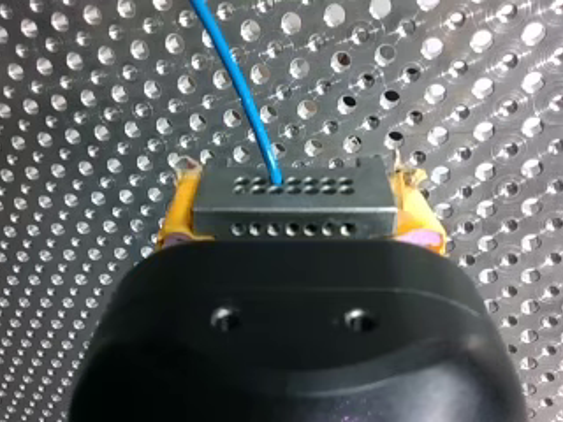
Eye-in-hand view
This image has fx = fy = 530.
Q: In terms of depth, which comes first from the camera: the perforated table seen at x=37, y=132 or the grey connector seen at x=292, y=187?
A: The grey connector sits closer.
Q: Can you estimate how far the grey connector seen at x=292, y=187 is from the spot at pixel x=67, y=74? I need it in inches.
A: Straight line: 8.5 inches.
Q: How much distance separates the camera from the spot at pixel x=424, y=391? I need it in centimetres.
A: Looks like 6.6 centimetres.
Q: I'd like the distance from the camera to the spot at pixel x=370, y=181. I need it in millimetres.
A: Estimated at 119 millimetres.
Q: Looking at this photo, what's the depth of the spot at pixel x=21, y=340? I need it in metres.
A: It's roughly 0.416 metres from the lens.
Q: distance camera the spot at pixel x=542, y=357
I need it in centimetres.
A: It's about 29.4 centimetres away.
